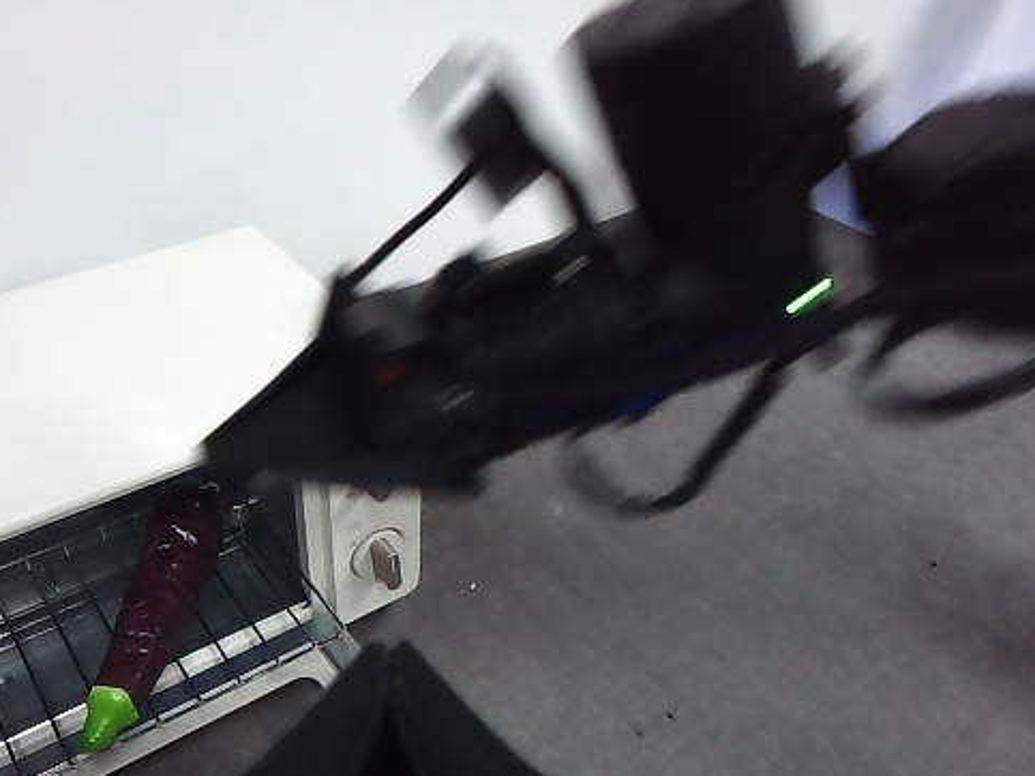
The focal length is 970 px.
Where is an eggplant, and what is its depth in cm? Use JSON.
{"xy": [183, 532], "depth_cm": 54.9}
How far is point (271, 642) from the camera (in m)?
0.600
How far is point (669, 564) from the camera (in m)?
0.697
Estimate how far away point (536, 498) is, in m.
0.753
